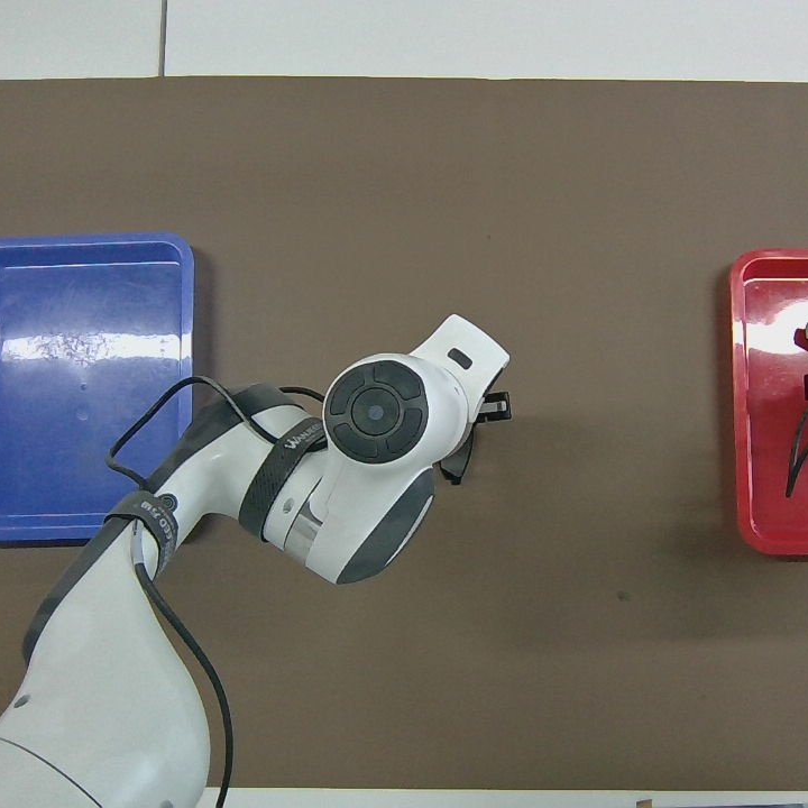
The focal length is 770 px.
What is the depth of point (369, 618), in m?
0.836
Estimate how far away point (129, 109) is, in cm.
89.9
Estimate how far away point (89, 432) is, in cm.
84.8
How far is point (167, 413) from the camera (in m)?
0.850
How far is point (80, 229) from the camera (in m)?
0.879
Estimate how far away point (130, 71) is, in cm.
90.8
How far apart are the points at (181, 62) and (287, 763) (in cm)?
80.4
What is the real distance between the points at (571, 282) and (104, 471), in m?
0.560
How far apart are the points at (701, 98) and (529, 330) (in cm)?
34.1
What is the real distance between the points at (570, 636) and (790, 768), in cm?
26.7
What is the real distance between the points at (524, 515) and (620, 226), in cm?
34.7
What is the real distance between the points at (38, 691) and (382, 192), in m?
0.642
